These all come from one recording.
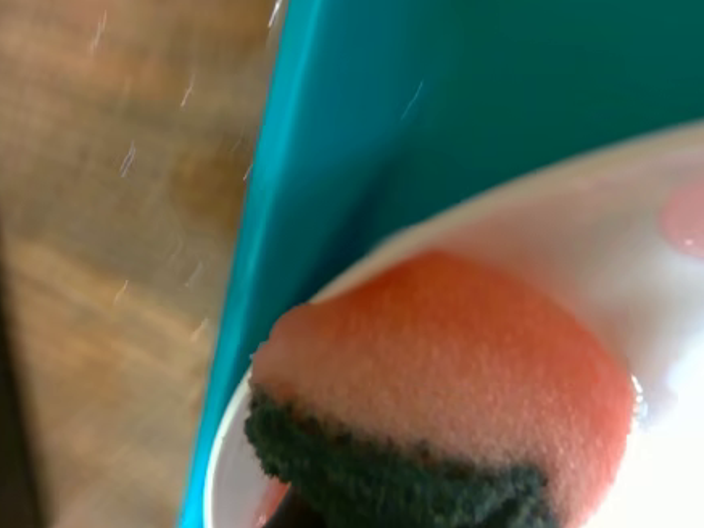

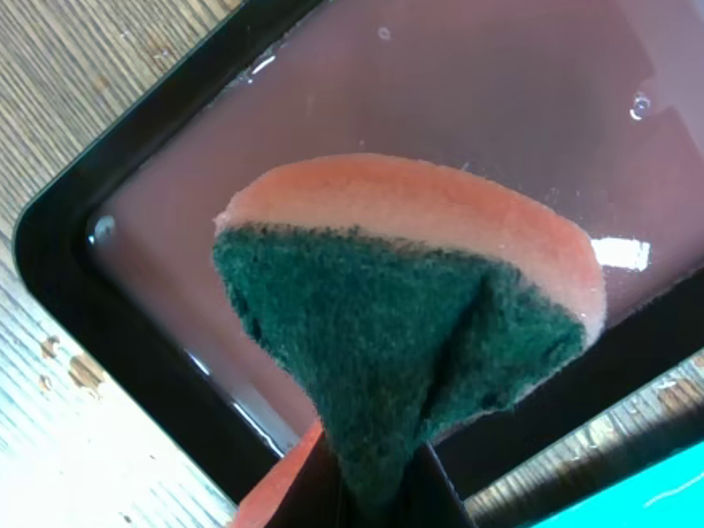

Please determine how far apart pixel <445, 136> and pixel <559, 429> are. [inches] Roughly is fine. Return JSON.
{"value_in": 5}
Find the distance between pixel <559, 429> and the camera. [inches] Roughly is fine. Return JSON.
{"value_in": 8}
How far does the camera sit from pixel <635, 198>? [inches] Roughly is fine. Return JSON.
{"value_in": 8}
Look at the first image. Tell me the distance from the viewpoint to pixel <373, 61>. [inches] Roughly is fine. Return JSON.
{"value_in": 3}
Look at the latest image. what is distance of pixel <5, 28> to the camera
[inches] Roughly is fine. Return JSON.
{"value_in": 8}
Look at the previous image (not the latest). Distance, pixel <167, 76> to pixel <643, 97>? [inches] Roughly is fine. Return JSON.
{"value_in": 3}
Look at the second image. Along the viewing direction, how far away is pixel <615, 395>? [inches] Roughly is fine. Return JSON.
{"value_in": 7}
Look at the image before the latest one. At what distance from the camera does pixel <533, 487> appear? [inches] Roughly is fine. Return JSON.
{"value_in": 3}
